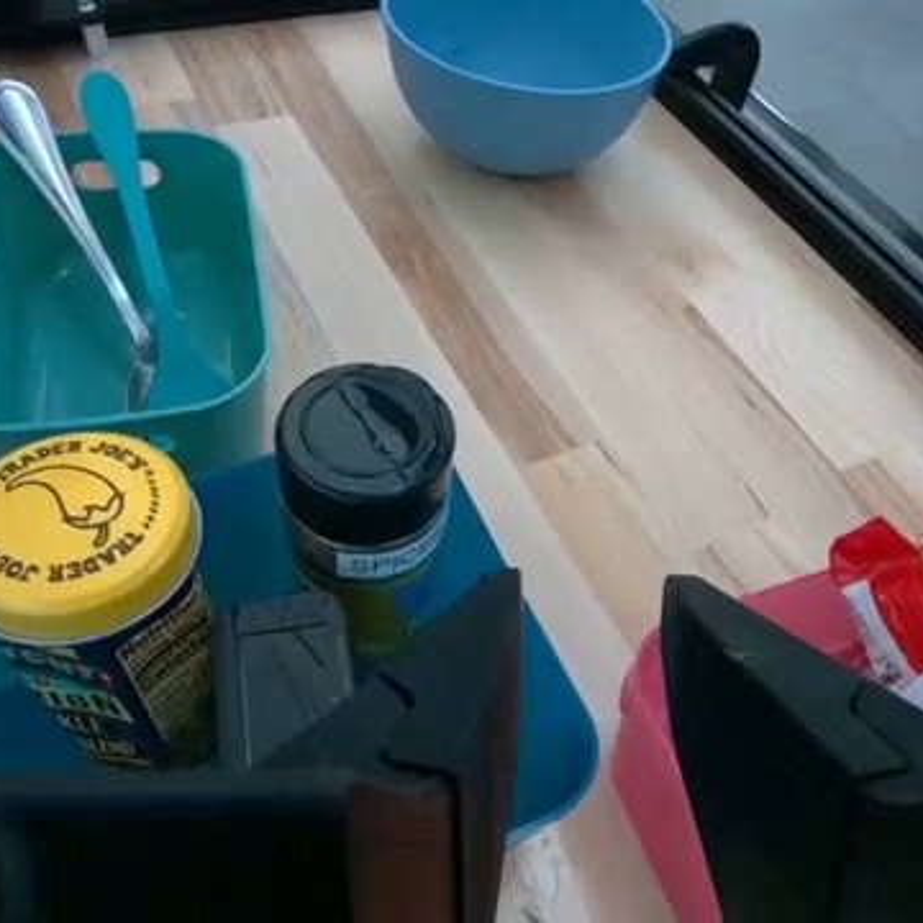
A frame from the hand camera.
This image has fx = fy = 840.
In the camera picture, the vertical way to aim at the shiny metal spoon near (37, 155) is up.
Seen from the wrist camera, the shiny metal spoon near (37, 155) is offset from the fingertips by 7.4 inches left.
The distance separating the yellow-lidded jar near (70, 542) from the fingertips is 4.7 inches.
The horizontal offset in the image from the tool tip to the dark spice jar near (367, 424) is 1.9 inches left.
